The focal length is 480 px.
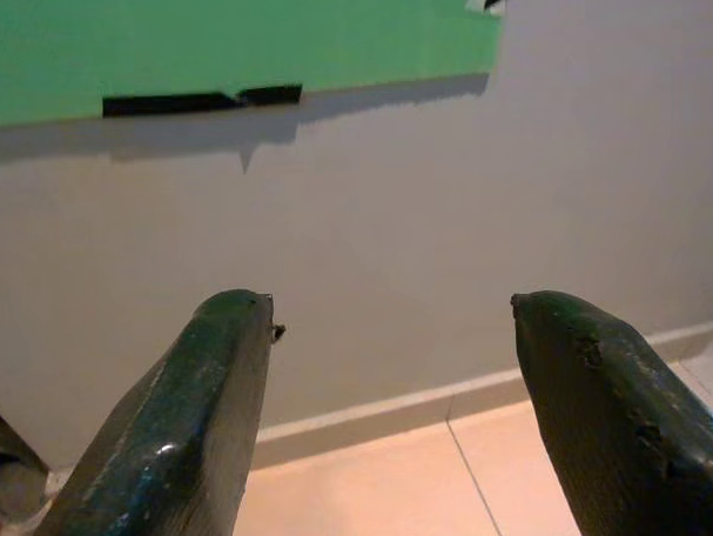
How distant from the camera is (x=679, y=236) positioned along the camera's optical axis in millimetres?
742

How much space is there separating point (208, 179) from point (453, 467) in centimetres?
65.1

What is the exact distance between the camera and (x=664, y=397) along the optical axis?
0.197ft

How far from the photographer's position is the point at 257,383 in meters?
0.087

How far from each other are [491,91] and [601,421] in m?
0.461

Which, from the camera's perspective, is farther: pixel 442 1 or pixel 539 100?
pixel 539 100

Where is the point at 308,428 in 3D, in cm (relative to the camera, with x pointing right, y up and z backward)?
(-8.0, -27.0, -79.7)

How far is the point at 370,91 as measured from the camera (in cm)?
43.5

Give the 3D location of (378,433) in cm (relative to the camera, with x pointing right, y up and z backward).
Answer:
(4.1, -29.4, -84.3)

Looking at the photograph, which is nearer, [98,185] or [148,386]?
[148,386]

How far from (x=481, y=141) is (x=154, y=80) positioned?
32.6 cm

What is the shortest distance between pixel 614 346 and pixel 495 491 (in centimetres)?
84.6

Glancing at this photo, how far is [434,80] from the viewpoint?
0.445m

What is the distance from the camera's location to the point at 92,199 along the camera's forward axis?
436 millimetres

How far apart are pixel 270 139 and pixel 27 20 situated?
0.196 m

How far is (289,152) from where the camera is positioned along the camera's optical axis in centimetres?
45.6

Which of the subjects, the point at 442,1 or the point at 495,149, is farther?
the point at 495,149

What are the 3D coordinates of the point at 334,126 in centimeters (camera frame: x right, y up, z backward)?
(-2.1, 13.5, -45.1)

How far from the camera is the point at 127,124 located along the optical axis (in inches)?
15.71

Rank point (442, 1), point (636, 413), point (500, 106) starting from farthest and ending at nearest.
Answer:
point (500, 106), point (442, 1), point (636, 413)

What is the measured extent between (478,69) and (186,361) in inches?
17.97

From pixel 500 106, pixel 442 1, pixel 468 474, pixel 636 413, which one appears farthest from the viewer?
pixel 468 474

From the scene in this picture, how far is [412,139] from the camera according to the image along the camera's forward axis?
1.586 ft
